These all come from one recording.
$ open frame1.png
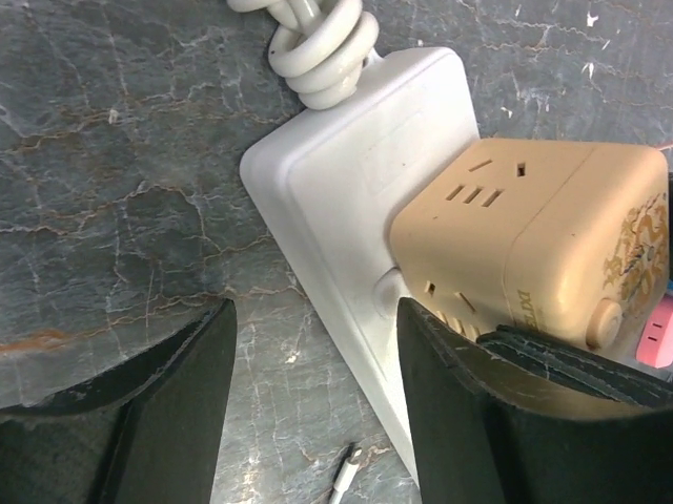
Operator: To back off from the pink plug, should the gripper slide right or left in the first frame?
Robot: Left
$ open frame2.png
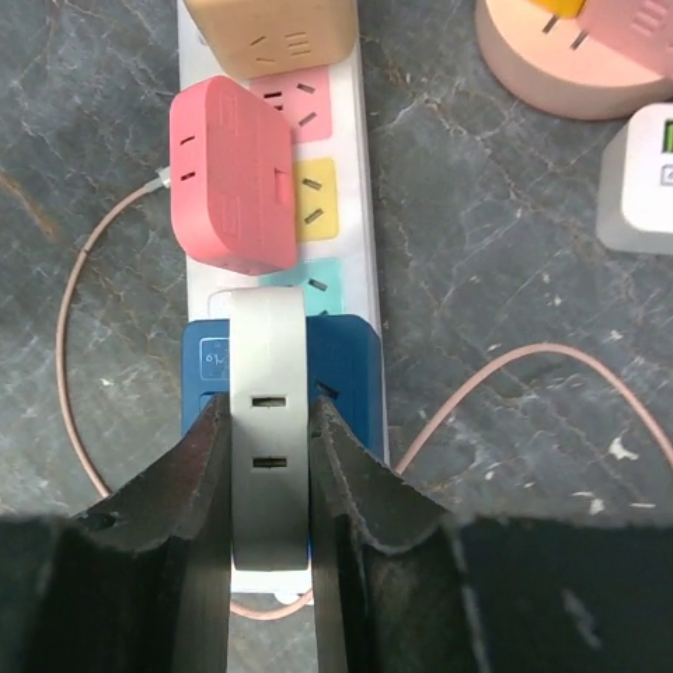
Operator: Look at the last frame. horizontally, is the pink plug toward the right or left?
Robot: Left
